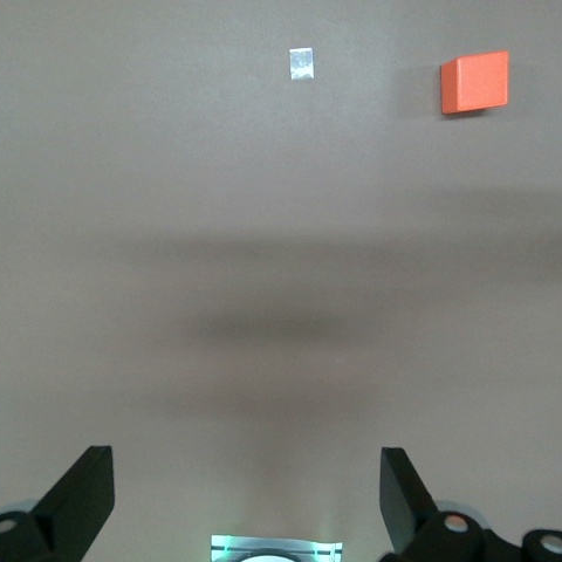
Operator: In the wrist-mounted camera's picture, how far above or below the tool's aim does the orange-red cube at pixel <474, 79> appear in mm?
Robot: up 240 millimeters
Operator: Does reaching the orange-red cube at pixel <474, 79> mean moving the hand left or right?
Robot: right
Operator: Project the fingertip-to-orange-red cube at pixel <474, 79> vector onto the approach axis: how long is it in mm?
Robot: 300 millimeters
